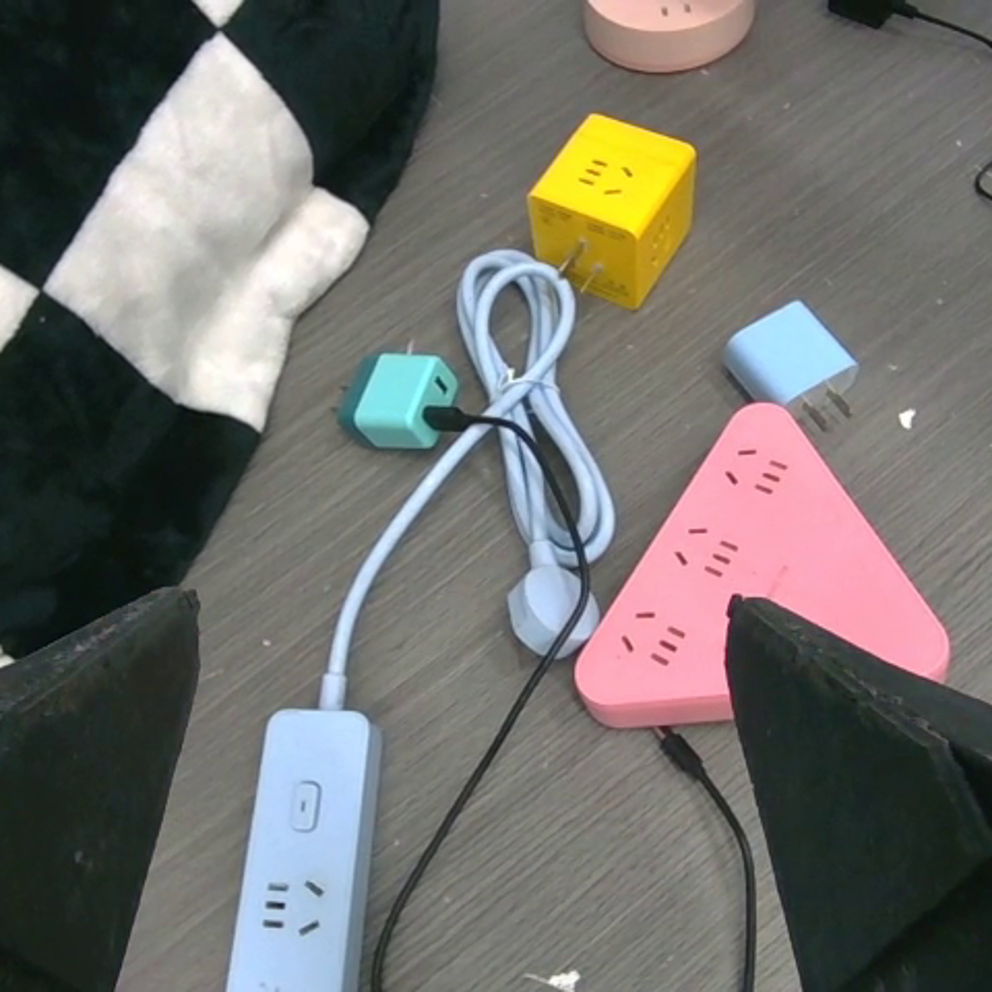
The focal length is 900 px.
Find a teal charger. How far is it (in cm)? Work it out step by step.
Position in the image: (406, 383)
Edges: (380, 447), (417, 355)
Size in the image = sqrt((417 - 380)^2 + (447 - 355)^2) = 99 px
Physical size ≈ 4.7 cm
Depth = focal length * physical size / size in the image = 900 * 4.7 / 99 = 42.7 cm
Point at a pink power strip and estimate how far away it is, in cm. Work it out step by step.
Position in the image: (763, 536)
Edges: (598, 718), (868, 524)
Size in the image = sqrt((868 - 598)^2 + (718 - 524)^2) = 332 px
Physical size ≈ 12.8 cm
Depth = focal length * physical size / size in the image = 900 * 12.8 / 332 = 34.7 cm
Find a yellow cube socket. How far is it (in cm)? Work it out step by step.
Position in the image: (612, 197)
Edges: (568, 275), (660, 135)
Size in the image = sqrt((660 - 568)^2 + (275 - 135)^2) = 168 px
Physical size ≈ 7.7 cm
Depth = focal length * physical size / size in the image = 900 * 7.7 / 168 = 41.2 cm
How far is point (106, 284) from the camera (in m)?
0.370
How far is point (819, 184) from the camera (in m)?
0.464
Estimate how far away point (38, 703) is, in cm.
9.5
